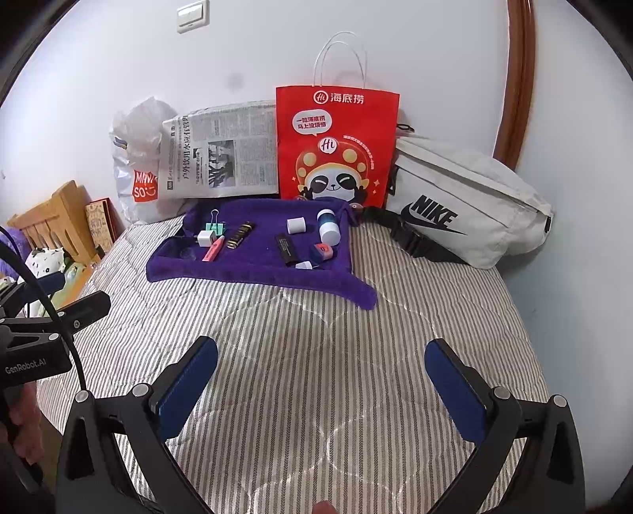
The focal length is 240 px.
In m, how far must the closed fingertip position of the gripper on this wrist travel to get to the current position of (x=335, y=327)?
0.200

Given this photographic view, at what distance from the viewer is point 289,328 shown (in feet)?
1.056

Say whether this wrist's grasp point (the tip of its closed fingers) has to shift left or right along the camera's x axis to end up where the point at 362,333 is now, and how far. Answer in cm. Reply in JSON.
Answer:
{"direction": "right", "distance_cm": 5.4}

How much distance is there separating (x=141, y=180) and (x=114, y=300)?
10.68 inches

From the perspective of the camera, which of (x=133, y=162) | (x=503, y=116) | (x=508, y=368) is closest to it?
(x=508, y=368)

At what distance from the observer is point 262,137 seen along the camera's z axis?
0.427 meters

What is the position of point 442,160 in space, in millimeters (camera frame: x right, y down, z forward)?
(218, -195, 372)

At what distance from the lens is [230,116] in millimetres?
395

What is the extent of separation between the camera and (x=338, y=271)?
34.9 cm

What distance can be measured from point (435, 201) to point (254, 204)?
1.212ft

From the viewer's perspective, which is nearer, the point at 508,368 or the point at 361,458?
the point at 361,458

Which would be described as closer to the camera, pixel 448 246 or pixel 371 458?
pixel 371 458

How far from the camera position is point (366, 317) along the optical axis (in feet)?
1.100

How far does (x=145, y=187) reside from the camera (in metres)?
0.414

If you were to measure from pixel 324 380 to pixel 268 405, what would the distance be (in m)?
0.073

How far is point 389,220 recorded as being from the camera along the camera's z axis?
0.487 meters

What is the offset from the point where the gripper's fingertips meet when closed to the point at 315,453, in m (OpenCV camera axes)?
(-0.007, 0.159, 0.073)

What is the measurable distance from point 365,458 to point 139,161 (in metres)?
0.613

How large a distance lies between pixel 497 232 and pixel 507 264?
229mm

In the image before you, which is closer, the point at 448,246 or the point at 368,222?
the point at 448,246

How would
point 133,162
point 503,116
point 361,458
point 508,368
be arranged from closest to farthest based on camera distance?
1. point 361,458
2. point 508,368
3. point 133,162
4. point 503,116

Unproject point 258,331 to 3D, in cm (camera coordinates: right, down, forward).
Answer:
(-8.7, 8.6, 31.6)

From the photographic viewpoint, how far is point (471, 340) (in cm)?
30.1

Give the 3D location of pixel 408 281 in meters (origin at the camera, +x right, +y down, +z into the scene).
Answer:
(0.143, 0.022, 0.387)

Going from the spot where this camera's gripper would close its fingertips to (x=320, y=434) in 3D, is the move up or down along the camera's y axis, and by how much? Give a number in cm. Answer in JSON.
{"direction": "down", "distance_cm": 14.3}

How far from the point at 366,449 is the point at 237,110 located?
1.908 ft

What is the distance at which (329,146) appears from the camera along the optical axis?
0.429 metres
